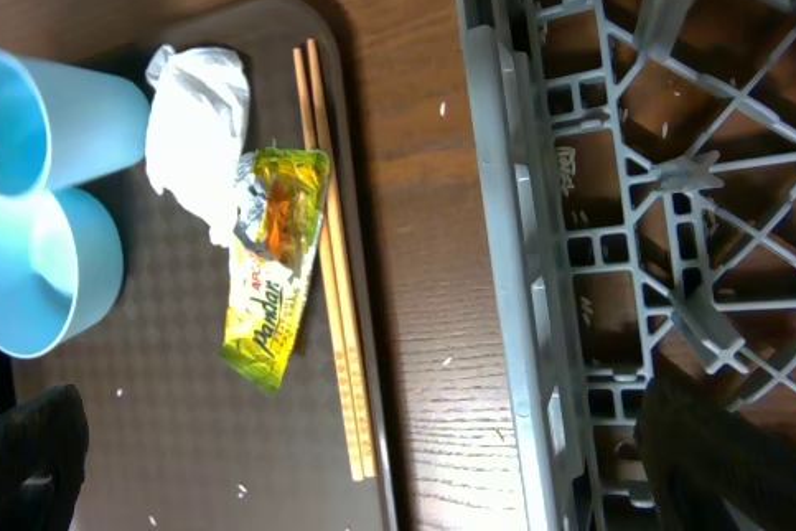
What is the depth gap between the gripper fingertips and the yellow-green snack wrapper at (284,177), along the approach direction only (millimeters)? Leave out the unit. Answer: 171
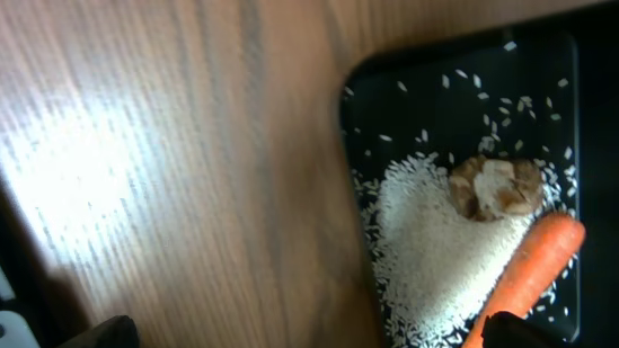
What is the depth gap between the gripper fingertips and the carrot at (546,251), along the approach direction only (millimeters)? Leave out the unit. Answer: 132
